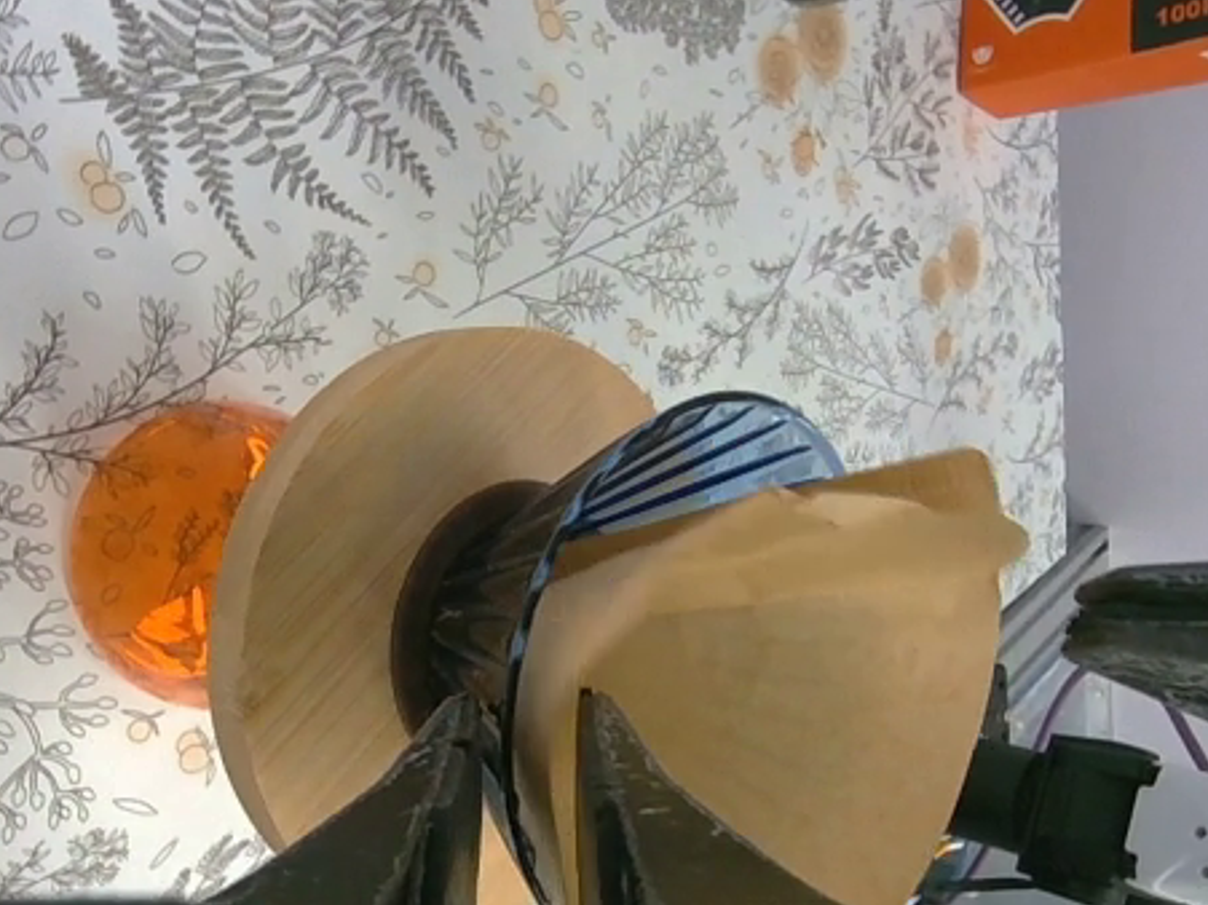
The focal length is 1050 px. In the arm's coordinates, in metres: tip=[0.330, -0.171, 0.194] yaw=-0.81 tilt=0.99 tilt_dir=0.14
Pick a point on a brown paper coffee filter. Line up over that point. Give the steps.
Brown paper coffee filter: at (794, 643)
Spot straight below the gripper: (344, 668)
Gap right in the image ≈ 0.049 m
Gap up in the image ≈ 0.008 m
Image right, in the arm's axes = (cos(yaw), sin(yaw)) = (cos(-0.81), sin(-0.81)) = (0.689, -0.724)
Image up, in the arm's axes = (-sin(yaw), cos(yaw)) = (0.724, 0.689)
Move = gap right * image right + gap up * image up = 0.049 * (0.689, -0.724) + 0.008 * (0.724, 0.689) = (0.040, -0.030) m
Target = tip + move = (0.330, -0.171) + (0.040, -0.030) = (0.370, -0.201) m
Length of the move = sqrt(0.040^2 + (-0.030)^2) = 0.050 m
Lined up before the move (within 0.02 m)? 0.050 >= 0.02, so no
